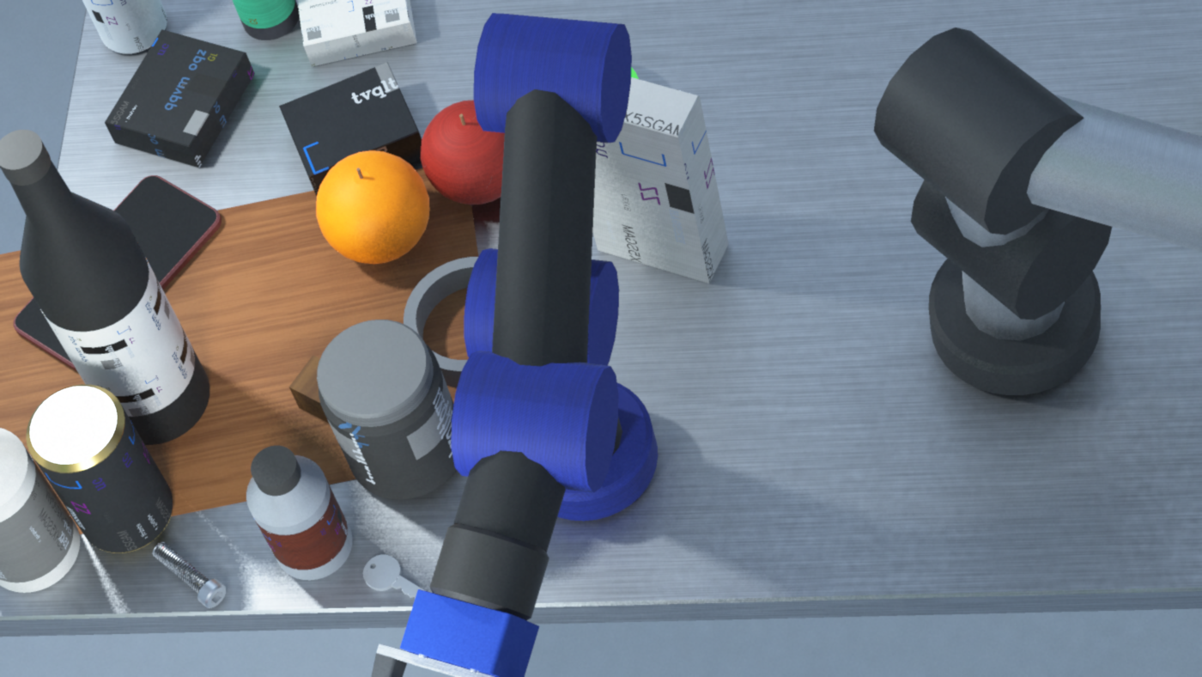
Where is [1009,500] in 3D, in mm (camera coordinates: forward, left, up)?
(1796, -266, -106)

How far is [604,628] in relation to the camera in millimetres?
2822

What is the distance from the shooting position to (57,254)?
1740mm

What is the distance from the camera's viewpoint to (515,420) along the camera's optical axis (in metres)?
1.545

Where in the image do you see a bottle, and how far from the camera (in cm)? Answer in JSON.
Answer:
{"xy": [103, 297], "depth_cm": 176.6}

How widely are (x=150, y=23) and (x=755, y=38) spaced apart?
0.459 meters

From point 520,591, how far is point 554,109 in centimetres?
28.9

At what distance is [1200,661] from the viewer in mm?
2707

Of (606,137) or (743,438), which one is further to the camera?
(743,438)

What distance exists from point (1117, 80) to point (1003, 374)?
10.78 inches

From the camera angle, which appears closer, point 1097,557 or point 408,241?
point 1097,557

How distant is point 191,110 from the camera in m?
2.033

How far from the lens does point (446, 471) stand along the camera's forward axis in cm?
185.1

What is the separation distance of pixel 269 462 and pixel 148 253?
11.48 inches

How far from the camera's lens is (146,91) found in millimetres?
2049

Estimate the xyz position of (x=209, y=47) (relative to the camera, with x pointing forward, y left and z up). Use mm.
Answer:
(2062, 293, 218)

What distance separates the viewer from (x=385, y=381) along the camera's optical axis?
5.845 ft

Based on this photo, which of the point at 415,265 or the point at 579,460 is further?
the point at 415,265
